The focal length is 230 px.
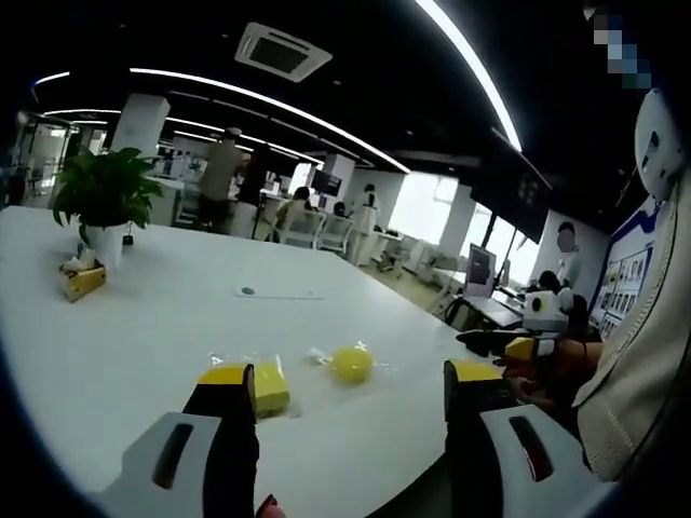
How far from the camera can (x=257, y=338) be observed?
43.1 cm

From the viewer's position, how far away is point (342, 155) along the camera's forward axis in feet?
21.243

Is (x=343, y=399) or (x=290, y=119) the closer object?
(x=343, y=399)

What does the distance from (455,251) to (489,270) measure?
4163 mm

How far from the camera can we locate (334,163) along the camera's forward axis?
646.8 cm

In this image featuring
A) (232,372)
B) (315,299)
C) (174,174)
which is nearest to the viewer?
(232,372)

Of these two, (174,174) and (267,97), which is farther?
(174,174)

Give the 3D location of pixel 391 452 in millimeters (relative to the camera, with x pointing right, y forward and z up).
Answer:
(62, 250, -293)

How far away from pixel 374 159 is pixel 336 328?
21.491 ft

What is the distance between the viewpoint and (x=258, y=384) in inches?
10.67

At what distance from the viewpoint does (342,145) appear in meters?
5.893

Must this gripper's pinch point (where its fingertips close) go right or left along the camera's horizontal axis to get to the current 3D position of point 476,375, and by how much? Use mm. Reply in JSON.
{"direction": "right", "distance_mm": 52}

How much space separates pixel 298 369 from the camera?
1.277ft

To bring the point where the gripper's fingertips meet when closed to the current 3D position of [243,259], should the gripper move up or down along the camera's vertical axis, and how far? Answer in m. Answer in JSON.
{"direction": "up", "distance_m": 0.049}

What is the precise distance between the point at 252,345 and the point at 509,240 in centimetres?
508.6

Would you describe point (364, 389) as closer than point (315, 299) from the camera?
Yes

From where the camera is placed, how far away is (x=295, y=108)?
11.636 ft

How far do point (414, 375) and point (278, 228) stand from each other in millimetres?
2564

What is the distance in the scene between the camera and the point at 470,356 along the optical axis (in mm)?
628

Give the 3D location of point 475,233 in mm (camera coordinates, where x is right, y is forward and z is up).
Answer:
(2818, 4578, 574)

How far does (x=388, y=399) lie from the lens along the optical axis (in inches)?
14.73

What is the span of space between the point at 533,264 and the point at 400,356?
4643 millimetres

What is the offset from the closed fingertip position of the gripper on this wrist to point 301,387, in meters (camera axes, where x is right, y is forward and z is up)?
(-0.081, 0.221, -0.172)

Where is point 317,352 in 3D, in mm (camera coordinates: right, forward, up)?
(-69, 461, -200)

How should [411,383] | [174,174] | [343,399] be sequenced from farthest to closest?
[174,174] → [411,383] → [343,399]

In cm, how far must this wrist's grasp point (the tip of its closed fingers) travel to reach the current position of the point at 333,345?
41.2

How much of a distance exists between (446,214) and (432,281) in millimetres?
1661
